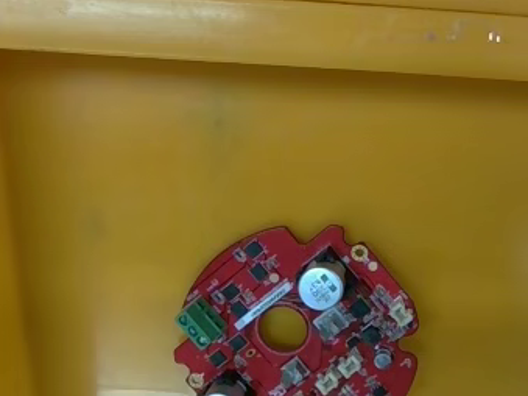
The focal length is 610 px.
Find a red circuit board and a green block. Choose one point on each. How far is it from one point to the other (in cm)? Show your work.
Red circuit board: at (371, 317), depth ≈ 23.1 cm
Green block: at (198, 321), depth ≈ 23.3 cm
Gap in the image plane ≈ 6.6 cm
Depth gap = 23.3 - 23.1 = 0.2 cm
Total distance = sqrt(gap in the image plane^2 + depth gap^2) = sqrt(6.6^2 + 0.2^2) = 6.6 cm
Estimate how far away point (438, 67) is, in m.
0.149
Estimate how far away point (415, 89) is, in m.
0.213
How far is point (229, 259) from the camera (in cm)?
23.1
